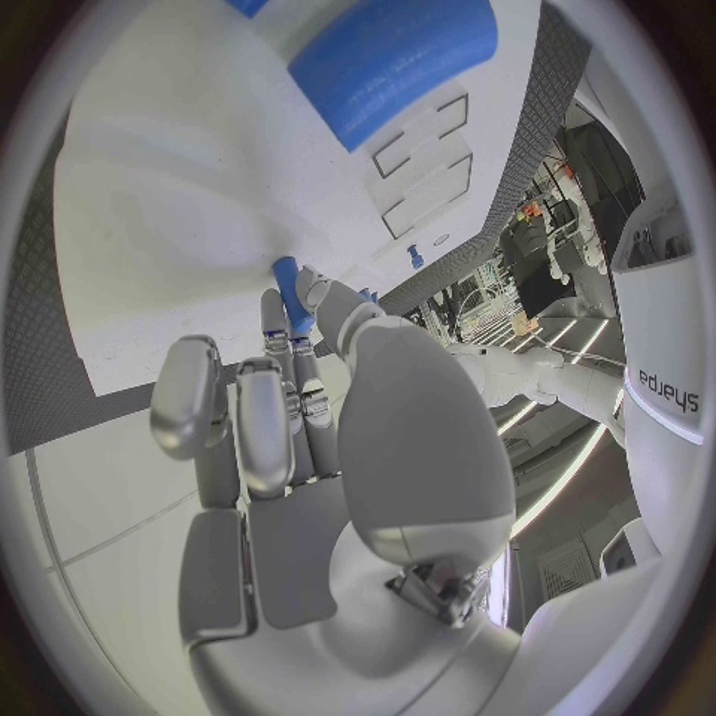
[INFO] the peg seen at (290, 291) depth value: 12 centimeters
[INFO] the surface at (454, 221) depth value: 20 centimeters
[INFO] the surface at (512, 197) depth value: 20 centimeters
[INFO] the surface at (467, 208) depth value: 18 centimeters
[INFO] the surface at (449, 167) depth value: 10 centimeters
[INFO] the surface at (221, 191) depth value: 7 centimeters
